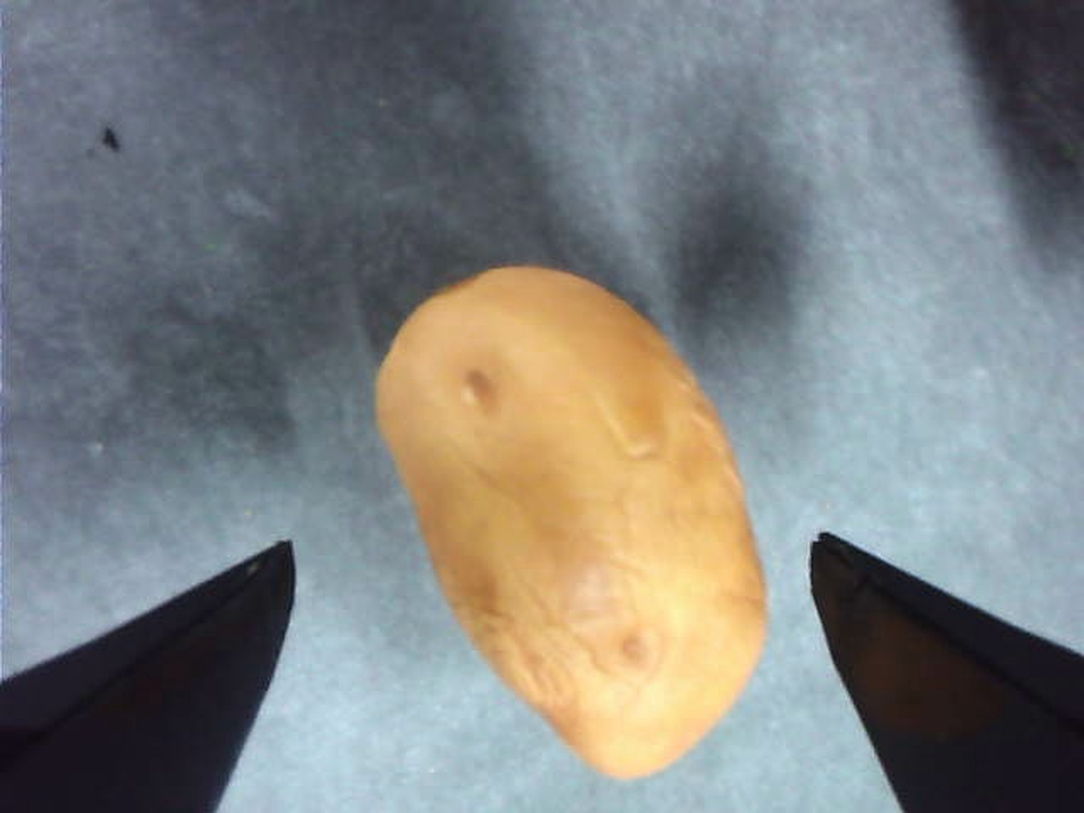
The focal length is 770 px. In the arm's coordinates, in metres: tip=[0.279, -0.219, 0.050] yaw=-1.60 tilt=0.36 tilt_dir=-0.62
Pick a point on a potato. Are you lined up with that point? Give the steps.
Potato: at (576, 510)
Going straight down, the gripper lands at: (554, 563)
Gap right in the image ≈ 0.001 m
Gap up in the image ≈ 0.013 m
Image right, in the arm's axes = (cos(yaw), sin(yaw)) = (cos(-1.60), sin(-1.60)) = (-0.029, -1.000)
Image up, in the arm's axes = (-sin(yaw), cos(yaw)) = (1.000, -0.029)
Move = gap right * image right + gap up * image up = 0.001 * (-0.029, -1.000) + 0.013 * (1.000, -0.029) = (0.013, -0.001) m
New position = tip + move = (0.279, -0.219) + (0.013, -0.001) = (0.292, -0.220) m
Distance to move = sqrt(0.013^2 + (-0.001)^2) = 0.013 m
Lined up (within 0.02 m)? 0.013 < 0.02, so yes
